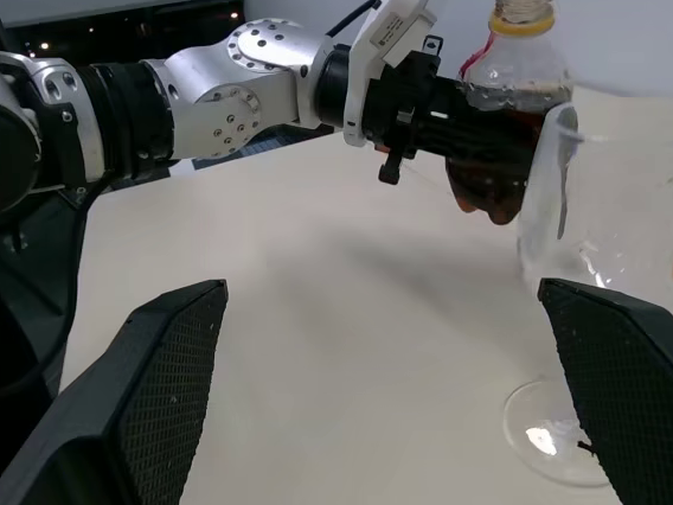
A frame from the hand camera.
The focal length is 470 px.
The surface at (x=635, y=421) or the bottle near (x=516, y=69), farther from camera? The bottle near (x=516, y=69).
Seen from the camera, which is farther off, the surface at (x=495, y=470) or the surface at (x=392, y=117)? The surface at (x=392, y=117).
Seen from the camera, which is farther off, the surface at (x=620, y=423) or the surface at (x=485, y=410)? The surface at (x=485, y=410).
